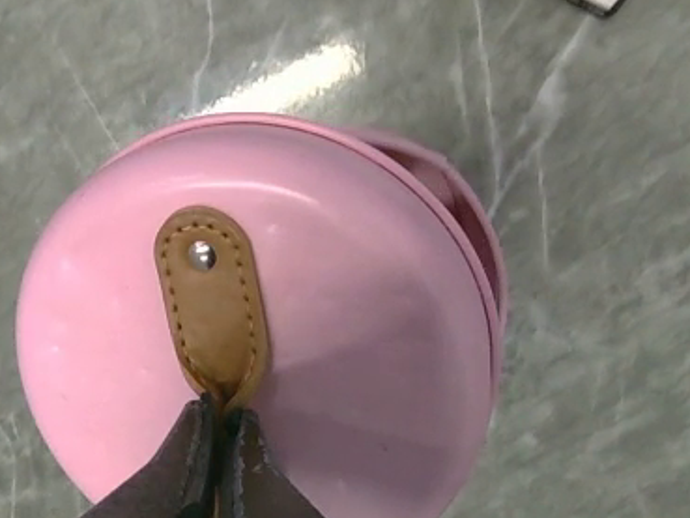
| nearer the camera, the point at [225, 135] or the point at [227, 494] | the point at [227, 494] |
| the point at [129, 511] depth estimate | 8.5 cm |
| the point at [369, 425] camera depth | 14.7 cm |
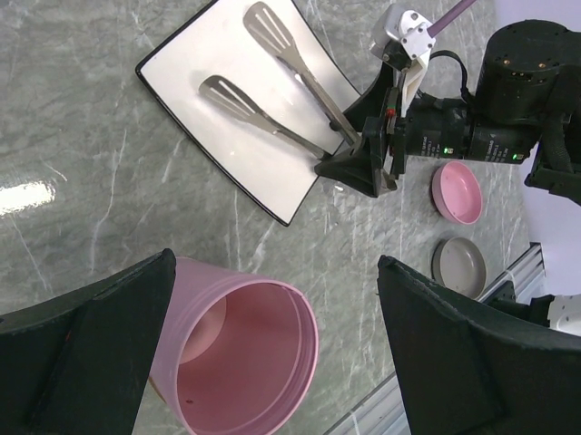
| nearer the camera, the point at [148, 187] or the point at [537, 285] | the point at [148, 187] |
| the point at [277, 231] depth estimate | 42.0 cm |
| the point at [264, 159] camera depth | 39.3 cm |
